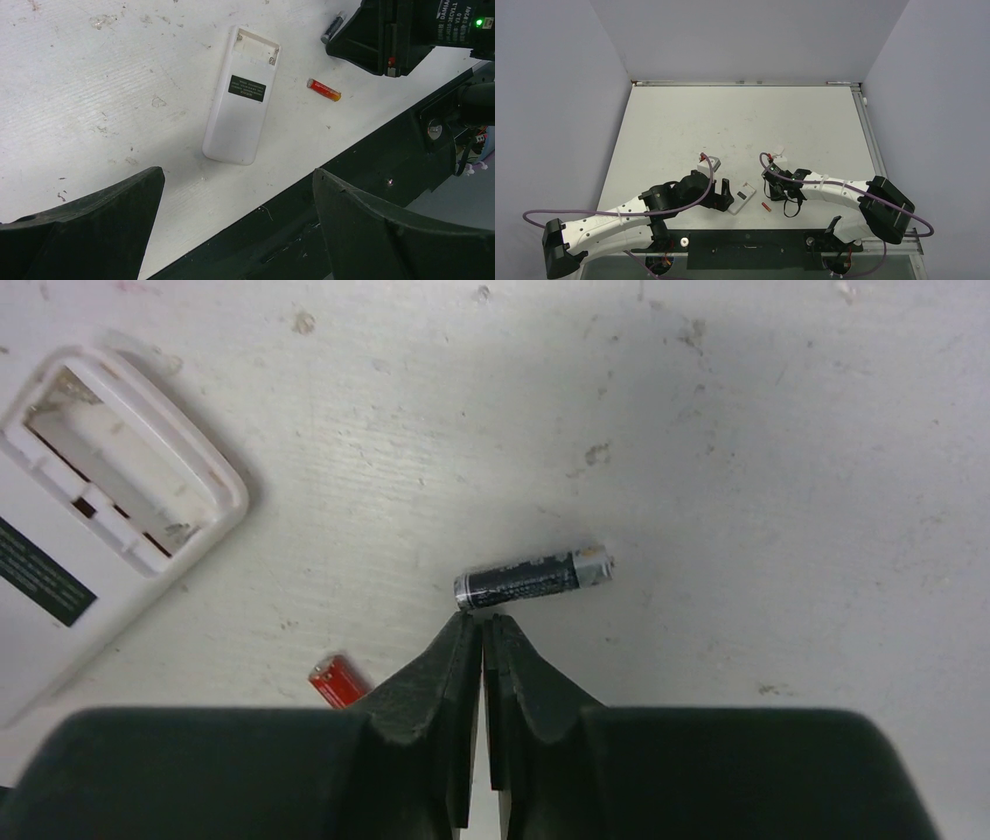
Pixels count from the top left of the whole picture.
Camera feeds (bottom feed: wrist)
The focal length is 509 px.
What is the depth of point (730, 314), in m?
0.112
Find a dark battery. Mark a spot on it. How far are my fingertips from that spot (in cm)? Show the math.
Where the fingertips would meet: at (481, 620), depth ≈ 14.9 cm
Dark battery: at (534, 580), depth ≈ 13.5 cm
Forward = object depth - fingertip depth = 13.5 - 14.9 = -1.4 cm
Right of the fingertips ≈ 1.5 cm
Down from the fingertips ≈ -1.3 cm
Straight-line distance = sqrt(forward^2 + right^2 + down^2) = sqrt((-1.4)^2 + 1.5^2 + (-1.3)^2) = 2.4 cm
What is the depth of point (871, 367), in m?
0.113
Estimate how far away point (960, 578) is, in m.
0.132
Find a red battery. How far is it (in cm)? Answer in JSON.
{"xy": [338, 683], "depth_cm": 15.6}
